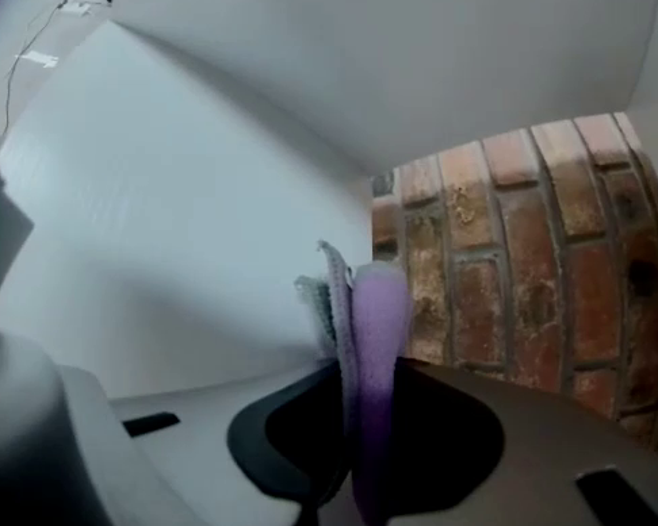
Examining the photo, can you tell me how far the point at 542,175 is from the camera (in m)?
0.13

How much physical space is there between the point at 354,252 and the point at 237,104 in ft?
0.41

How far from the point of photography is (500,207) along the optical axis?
165 mm

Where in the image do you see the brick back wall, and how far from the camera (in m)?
[531, 267], 0.137 m

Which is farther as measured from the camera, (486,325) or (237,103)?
(486,325)

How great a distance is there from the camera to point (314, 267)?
137mm

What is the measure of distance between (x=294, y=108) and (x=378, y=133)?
6.1cm

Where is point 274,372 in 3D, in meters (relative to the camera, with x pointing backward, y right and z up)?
(-0.102, -0.031, -0.058)

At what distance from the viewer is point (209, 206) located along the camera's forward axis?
8.9 centimetres

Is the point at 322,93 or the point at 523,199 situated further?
the point at 523,199

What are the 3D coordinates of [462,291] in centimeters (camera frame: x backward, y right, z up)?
(-18.8, 14.1, -3.2)

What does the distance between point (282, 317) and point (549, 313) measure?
22.7cm

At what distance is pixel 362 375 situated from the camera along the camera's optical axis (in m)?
0.08

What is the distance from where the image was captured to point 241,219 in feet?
0.33

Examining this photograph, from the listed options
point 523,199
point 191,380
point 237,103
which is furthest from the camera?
point 523,199

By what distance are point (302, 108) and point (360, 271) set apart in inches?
4.34

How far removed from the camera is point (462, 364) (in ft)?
0.58

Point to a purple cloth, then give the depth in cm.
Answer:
[374, 321], 9.0 cm

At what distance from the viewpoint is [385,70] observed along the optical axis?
0.269 ft
